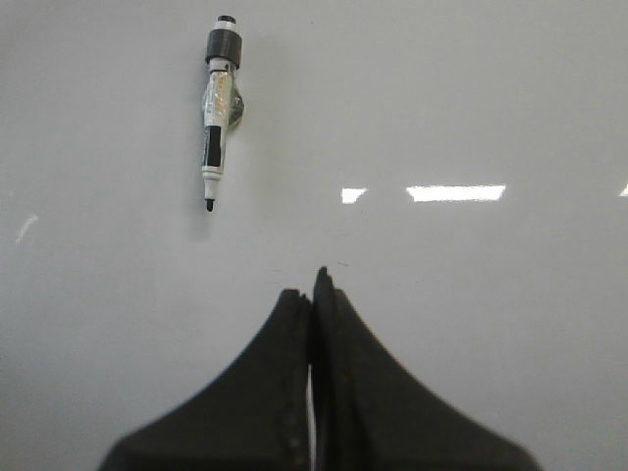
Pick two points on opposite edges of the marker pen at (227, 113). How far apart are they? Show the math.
Actual size ≈ 2.9 cm
Edges: (203, 112), (242, 114)
Size in pixels = √((242 − 203)² + (114 − 112)²) = 39 px
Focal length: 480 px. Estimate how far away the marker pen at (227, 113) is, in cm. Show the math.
Distance = focal length × actual size / size in pixels = 480 × 2.9 / 39 = 35.7 cm
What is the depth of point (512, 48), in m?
0.359
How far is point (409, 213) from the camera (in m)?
0.355
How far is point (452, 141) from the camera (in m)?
0.357
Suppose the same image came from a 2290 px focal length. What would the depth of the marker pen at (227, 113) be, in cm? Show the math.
Distance = focal length × actual size / size in pixels = 2290 × 2.9 / 39 = 170.3 cm
